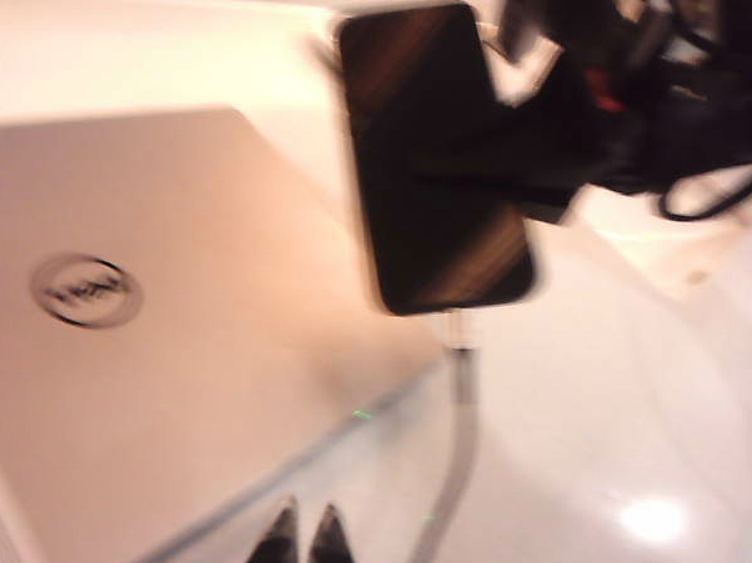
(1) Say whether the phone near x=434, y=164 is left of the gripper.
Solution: No.
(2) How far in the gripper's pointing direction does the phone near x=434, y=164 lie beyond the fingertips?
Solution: 19.2 cm.
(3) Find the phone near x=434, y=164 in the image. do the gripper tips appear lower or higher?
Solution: Lower.
